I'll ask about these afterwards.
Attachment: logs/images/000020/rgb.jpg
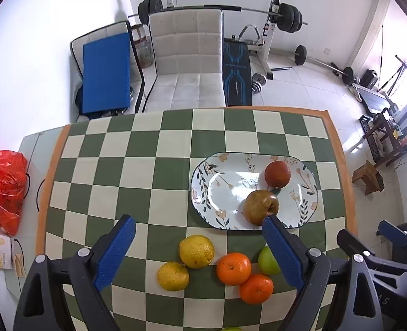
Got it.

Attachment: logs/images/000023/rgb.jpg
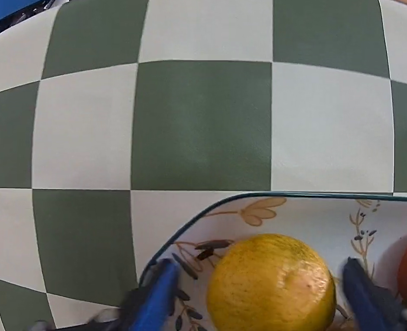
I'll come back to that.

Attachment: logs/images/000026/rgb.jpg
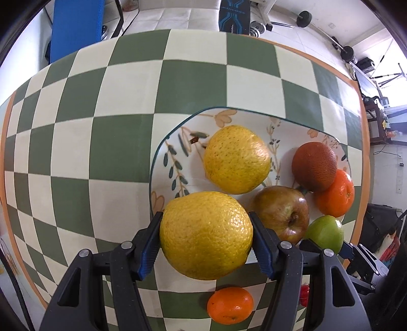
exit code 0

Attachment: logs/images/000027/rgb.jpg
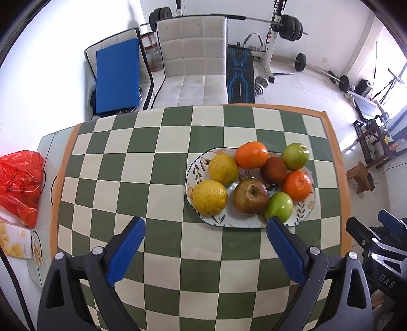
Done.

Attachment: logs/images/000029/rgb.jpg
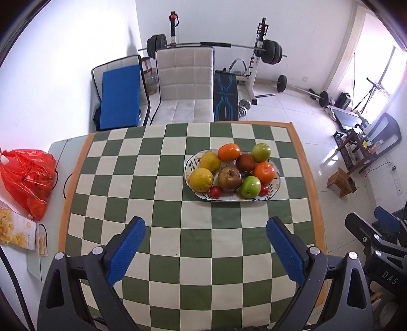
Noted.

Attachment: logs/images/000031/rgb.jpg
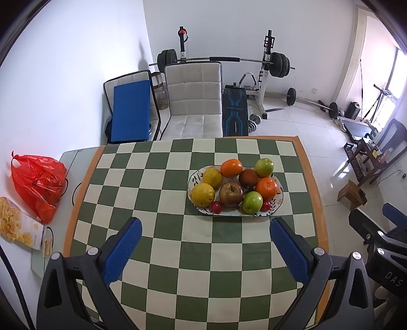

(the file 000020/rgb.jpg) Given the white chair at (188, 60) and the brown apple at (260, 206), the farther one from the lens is the white chair.
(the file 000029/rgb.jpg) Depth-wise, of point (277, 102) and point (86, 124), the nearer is point (86, 124).
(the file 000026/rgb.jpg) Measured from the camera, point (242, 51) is 15.9 cm away.
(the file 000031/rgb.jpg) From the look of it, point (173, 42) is 144.3 cm from the camera.
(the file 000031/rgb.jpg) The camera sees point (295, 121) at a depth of 171.7 cm.
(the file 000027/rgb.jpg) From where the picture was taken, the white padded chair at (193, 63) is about 77.4 cm away.
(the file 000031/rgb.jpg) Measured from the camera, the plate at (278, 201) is 39.1 cm away.
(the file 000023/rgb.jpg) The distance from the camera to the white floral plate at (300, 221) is 11.9 cm.
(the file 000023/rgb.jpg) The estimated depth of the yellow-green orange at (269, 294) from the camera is 8.3 cm.
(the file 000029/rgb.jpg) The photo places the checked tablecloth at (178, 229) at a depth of 37.2 cm.
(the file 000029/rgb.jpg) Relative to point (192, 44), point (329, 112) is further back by 46.5 cm.
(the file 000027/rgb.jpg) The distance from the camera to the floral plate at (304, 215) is 26.1 cm.
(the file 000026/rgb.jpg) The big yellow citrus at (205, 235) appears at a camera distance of 7.9 cm.
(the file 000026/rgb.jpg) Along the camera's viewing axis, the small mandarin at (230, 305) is 12.9 cm out.
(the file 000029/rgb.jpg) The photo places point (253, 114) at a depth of 162.1 cm.
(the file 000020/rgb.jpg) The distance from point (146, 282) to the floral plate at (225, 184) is 25.5 cm.
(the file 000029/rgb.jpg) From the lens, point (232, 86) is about 154.8 cm away.
